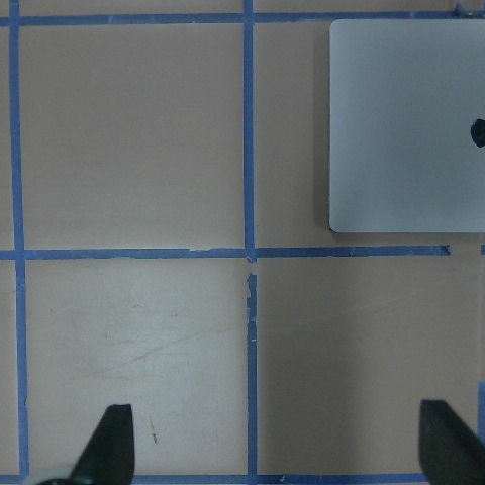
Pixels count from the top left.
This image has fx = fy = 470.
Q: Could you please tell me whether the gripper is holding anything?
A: No, the gripper's dark fingers are apart and there is nothing visible between them but the surface below.
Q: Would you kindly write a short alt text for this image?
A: A flat silver-grey object with rounded corners and a dark mark lies on a beige surface marked with a grid of blue lines, with two dark gripper fingers at the bottom.
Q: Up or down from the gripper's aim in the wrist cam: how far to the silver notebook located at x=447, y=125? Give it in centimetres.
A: 14.1 centimetres up
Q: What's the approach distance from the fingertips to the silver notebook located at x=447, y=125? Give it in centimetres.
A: about 33.3 centimetres
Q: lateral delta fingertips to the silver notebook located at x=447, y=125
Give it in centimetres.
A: 19.7 centimetres to the right
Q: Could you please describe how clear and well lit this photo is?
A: The photo is reasonably sharp, with somewhat dim, soft lighting and a few gentle shadows.
